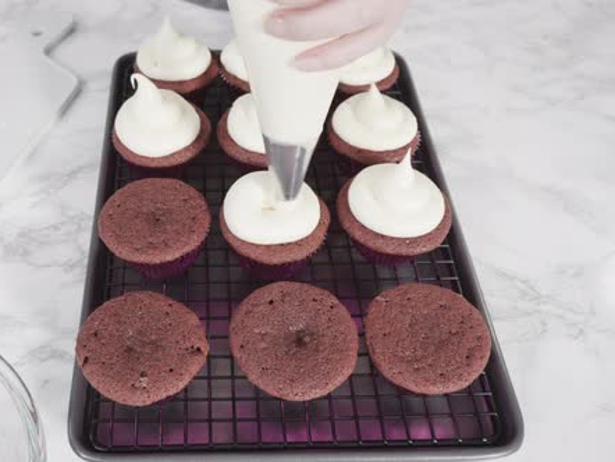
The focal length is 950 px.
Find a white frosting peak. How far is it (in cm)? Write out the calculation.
Position in the image: (395, 201)
Endpoints: (349, 187), (444, 212)
Apparent span = √((444 − 349)² + (212 − 187)²) = 98 px
True span ≈ 6.0 cm
Depth = focal length × true span ÷ apparent span = 950 × 6.0 ÷ 98 = 58.2 cm
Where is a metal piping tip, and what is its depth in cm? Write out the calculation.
Position in the image: (287, 167)
Endpoints: (284, 144), (292, 199)
Apparent span = √((292 − 284)² + (199 − 144)²) = 56 px
True span ≈ 2.9 cm
Depth = focal length × true span ÷ apparent span = 950 × 2.9 ÷ 56 = 49.2 cm
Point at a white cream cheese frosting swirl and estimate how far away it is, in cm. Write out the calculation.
Position in the image: (269, 212)
Endpoints: (224, 202), (317, 221)
Apparent span = √((317 − 224)² + (221 − 202)²) = 95 px
True span ≈ 5.8 cm
Depth = focal length × true span ÷ apparent span = 950 × 5.8 ÷ 95 = 58.0 cm
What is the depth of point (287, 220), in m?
0.576
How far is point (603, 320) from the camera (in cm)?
58.6
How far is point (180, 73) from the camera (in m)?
0.673
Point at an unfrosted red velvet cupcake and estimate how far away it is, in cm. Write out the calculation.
Position in the image: (141, 348)
Endpoints: (77, 356), (206, 340)
Apparent span = √((206 − 77)² + (356 − 340)²) = 130 px
True span ≈ 7.4 cm
Depth = focal length × true span ÷ apparent span = 950 × 7.4 ÷ 130 = 54.1 cm
